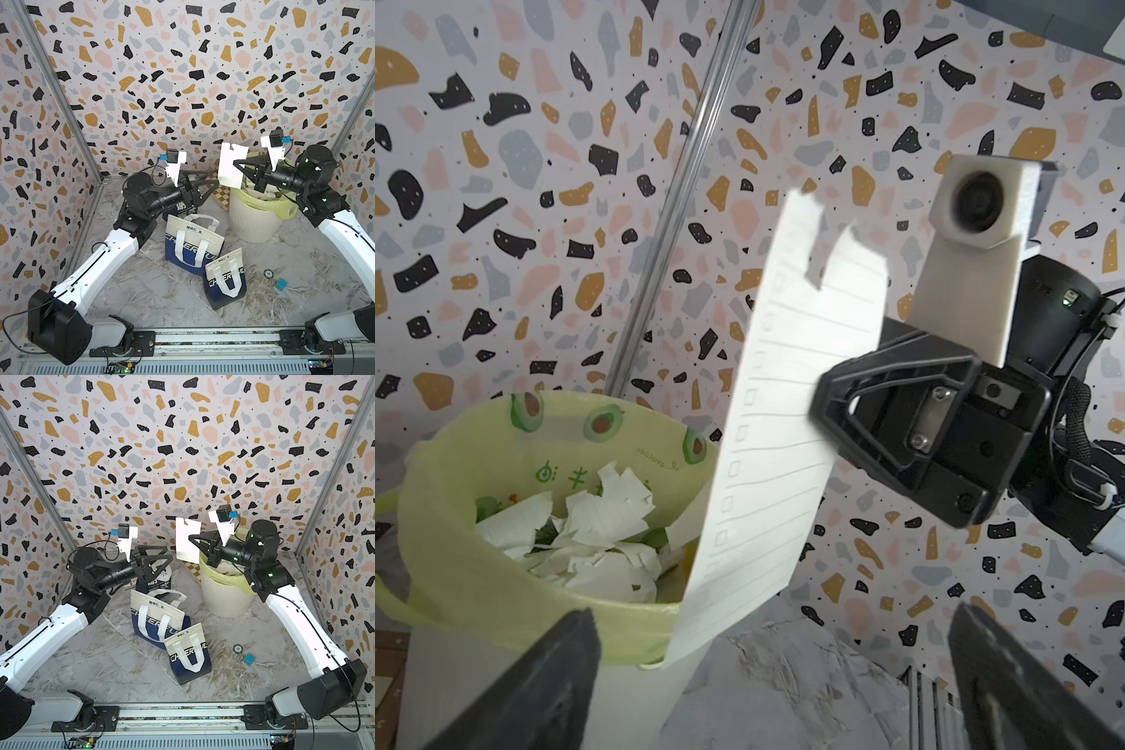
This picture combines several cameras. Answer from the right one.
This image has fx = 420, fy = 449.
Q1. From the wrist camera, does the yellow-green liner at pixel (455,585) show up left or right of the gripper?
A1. The yellow-green liner at pixel (455,585) is positioned to the gripper's left.

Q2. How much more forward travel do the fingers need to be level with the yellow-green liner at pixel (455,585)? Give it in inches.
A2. For the fingertips to be even with the yellow-green liner at pixel (455,585), the arm must advance 4.0 inches.

